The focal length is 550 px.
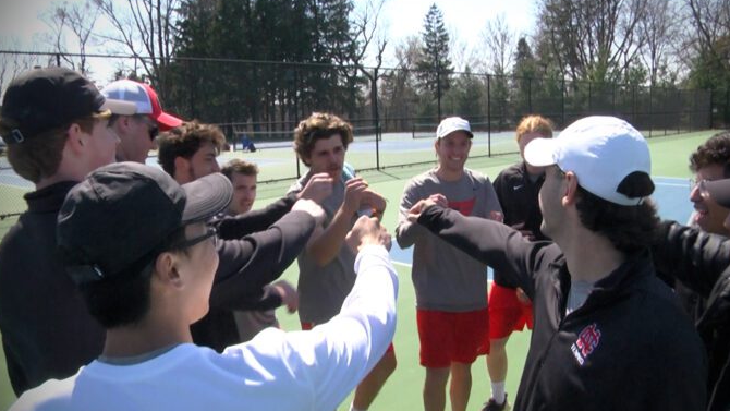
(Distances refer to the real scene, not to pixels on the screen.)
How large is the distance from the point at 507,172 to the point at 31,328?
3829mm

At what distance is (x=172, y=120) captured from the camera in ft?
10.5

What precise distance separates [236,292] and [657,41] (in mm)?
63222

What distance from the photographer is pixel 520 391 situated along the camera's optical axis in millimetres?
1957

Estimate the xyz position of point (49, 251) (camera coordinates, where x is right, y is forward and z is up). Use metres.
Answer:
(-0.97, 1.74, -0.14)

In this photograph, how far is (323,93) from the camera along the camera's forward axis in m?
28.5

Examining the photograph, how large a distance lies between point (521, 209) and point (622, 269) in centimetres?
298

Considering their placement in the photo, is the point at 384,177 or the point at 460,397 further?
the point at 384,177

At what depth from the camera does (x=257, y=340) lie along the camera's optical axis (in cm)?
142

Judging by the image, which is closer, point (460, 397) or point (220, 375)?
point (220, 375)

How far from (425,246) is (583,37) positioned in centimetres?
5981

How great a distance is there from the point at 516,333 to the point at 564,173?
3869 millimetres

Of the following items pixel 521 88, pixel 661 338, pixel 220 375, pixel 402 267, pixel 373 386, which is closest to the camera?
pixel 220 375

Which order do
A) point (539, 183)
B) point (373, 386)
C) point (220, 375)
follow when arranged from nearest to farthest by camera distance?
point (220, 375) → point (373, 386) → point (539, 183)

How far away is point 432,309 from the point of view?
3830mm

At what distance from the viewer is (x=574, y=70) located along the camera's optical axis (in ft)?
191

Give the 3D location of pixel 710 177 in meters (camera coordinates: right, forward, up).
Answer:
(1.90, 2.96, 0.16)

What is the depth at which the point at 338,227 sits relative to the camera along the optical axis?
3008 millimetres

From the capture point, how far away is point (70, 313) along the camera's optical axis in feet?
5.65

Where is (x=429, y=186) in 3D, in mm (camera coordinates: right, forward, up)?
(478, 4046, 136)

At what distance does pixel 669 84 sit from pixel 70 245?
53516 mm

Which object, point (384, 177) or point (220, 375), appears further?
point (384, 177)

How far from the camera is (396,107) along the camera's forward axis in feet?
125
